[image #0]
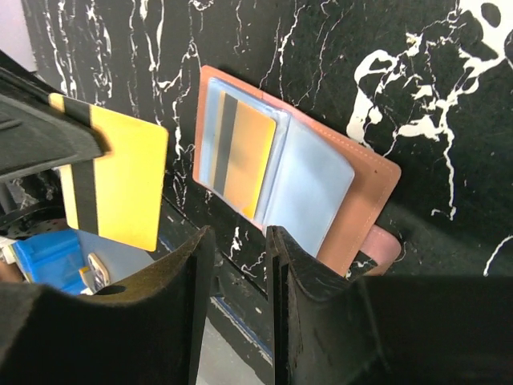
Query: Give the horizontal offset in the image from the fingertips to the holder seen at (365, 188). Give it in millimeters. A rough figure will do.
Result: 69 millimetres to the right to line up with the holder seen at (365, 188).
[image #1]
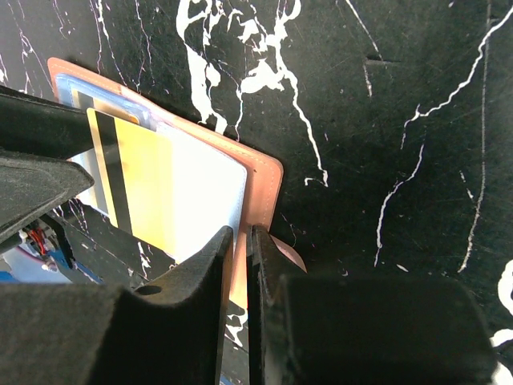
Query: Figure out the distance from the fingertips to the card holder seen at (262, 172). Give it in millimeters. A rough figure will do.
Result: Something like 32 millimetres.
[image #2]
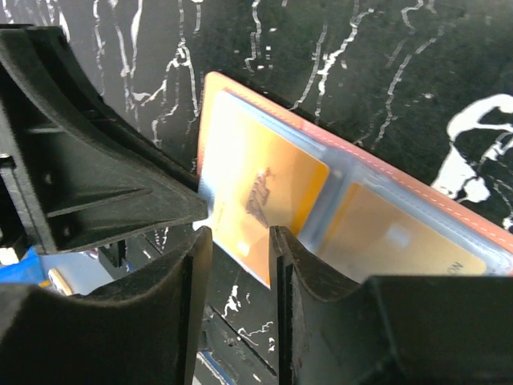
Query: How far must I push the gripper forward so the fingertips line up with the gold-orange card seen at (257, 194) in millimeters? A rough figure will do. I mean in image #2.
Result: 20 millimetres.
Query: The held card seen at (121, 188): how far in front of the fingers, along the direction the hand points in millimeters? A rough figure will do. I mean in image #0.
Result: Approximately 24 millimetres.
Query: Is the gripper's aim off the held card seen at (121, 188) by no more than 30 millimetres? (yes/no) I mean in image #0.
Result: No
